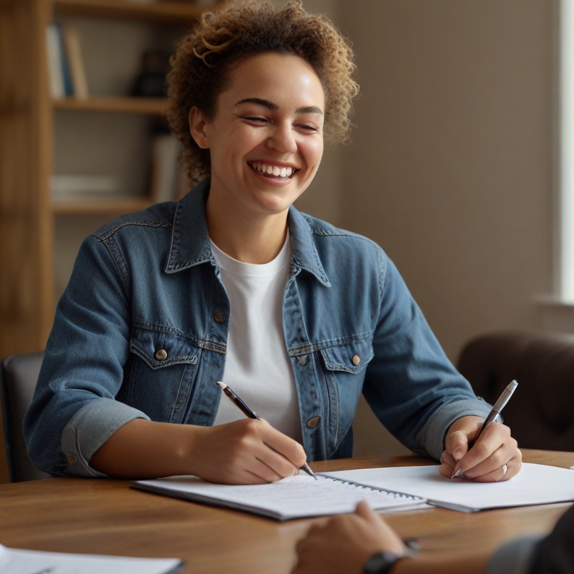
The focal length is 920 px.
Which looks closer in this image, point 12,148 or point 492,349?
point 492,349

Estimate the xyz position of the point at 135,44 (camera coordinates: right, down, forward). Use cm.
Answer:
(-60, -95, 358)

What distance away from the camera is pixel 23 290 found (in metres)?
3.18

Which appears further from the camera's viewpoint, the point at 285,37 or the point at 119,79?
the point at 119,79

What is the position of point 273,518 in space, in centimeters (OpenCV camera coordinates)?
(-2, 27, 105)

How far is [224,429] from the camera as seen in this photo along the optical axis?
4.11ft

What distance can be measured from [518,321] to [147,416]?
1.72 m

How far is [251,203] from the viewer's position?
66.8 inches

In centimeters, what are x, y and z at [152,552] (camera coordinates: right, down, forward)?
(-14, 27, 93)

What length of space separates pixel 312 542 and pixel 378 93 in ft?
9.61

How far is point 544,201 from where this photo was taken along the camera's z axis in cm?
276

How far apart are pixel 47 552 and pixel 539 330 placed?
2166 mm

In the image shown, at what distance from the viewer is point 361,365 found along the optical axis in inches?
66.6

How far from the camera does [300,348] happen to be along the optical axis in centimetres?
164

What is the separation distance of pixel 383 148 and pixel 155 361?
2190 mm

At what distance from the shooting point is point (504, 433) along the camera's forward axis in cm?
135

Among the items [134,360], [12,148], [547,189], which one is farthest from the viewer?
[12,148]

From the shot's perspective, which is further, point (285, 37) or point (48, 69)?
point (48, 69)

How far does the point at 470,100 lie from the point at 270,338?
5.62ft

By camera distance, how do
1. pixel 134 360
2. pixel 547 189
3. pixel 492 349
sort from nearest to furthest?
1. pixel 134 360
2. pixel 492 349
3. pixel 547 189

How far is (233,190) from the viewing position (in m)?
1.71

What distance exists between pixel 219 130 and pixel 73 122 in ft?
6.32

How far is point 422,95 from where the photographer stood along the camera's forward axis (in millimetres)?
3308
